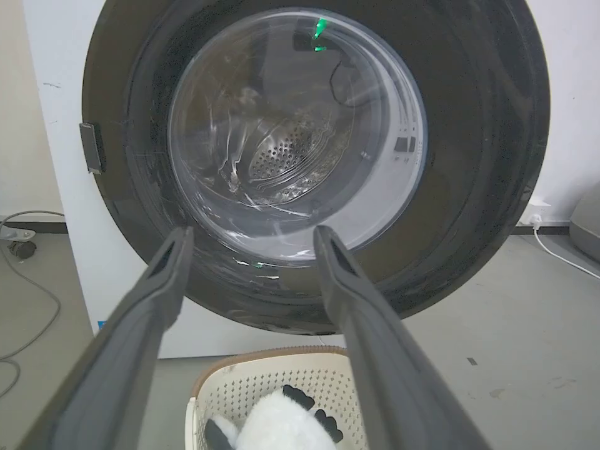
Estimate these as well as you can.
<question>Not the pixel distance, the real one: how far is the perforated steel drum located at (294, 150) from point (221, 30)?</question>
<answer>7.8 inches</answer>
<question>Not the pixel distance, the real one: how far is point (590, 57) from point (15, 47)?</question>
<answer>68.9 inches</answer>
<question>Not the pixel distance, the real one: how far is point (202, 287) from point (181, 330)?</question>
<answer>7.5 inches</answer>
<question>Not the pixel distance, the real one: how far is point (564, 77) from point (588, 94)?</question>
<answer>5.6 inches</answer>
